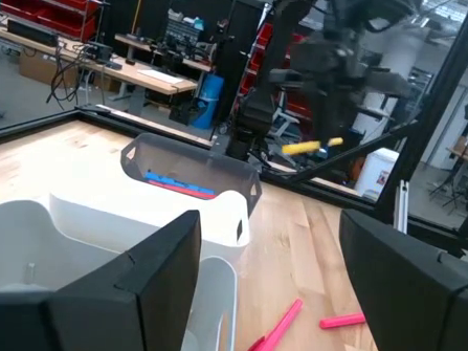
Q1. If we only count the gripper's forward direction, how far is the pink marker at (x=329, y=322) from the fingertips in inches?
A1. about 8.0 inches

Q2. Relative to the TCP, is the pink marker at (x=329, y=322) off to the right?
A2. yes

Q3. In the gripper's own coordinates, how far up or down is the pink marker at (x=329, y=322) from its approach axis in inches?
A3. down by 9.3 inches

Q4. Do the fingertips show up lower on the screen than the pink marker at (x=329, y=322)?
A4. no

